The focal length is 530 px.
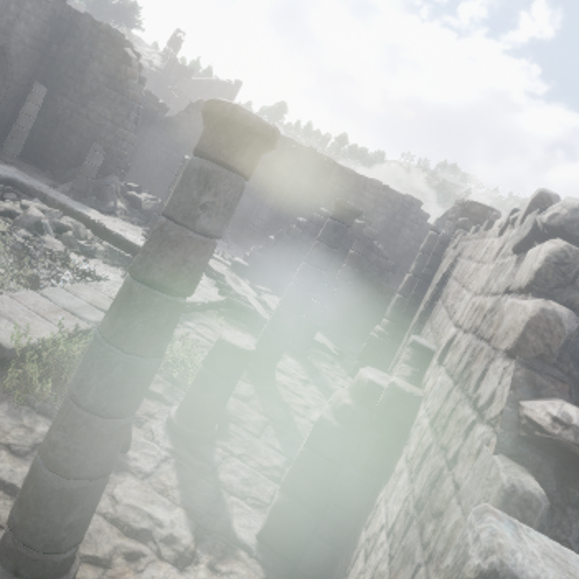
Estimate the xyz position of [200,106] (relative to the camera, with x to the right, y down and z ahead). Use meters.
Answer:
(-5.47, -11.38, 31.43)

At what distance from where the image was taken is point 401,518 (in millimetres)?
4145

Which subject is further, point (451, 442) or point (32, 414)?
point (32, 414)

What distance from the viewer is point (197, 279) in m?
4.04

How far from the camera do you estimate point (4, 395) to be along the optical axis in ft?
21.4

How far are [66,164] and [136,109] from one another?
3879 mm

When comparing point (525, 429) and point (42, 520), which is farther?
point (42, 520)

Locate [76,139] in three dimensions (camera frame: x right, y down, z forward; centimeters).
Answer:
(-931, -667, 2264)

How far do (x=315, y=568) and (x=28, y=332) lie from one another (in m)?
4.66

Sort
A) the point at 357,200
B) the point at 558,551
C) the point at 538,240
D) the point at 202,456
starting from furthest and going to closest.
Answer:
the point at 357,200 > the point at 202,456 > the point at 538,240 > the point at 558,551

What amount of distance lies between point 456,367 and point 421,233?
25.3 metres

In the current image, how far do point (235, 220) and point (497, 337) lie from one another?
28.4m

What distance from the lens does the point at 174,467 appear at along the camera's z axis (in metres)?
6.91

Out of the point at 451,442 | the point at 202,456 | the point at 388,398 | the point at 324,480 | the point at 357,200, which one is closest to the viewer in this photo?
the point at 451,442

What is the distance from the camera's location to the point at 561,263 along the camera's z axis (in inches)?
136

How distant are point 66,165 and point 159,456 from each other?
19348 millimetres

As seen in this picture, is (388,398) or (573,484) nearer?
(573,484)

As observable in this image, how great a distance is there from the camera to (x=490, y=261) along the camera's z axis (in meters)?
5.97

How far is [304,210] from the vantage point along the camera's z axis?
3041 cm

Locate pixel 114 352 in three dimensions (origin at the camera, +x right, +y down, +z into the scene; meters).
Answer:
(-1.27, 0.43, 3.96)

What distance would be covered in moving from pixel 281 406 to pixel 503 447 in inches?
296

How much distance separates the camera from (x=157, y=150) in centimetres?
3218

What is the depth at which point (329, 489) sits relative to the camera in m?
6.20
